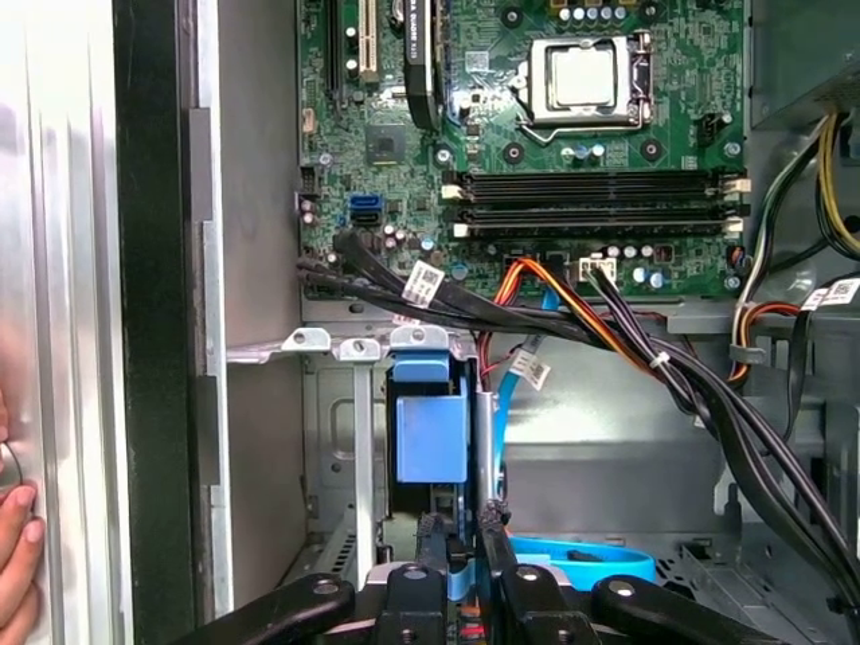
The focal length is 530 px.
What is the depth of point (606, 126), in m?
0.289
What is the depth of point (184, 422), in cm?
14.7
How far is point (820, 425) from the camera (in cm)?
29.5
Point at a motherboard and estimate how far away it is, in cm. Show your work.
Position in the image: (481, 135)
Opposite edges: (301, 148), (743, 148)
Size in the image = 743 - 301 = 442 px
Real size: about 24.3 cm
Distance from the camera = focal length * real size / size in the image = 530 * 24.3 / 442 = 29.1 cm
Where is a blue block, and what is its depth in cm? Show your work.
Position in the image: (432, 422)
Opposite edges: (432, 397), (432, 483)
Size in the image = 483 - 397 = 86 px
Real size: about 2.6 cm
Distance from the camera = focal length * real size / size in the image = 530 * 2.6 / 86 = 16.0 cm
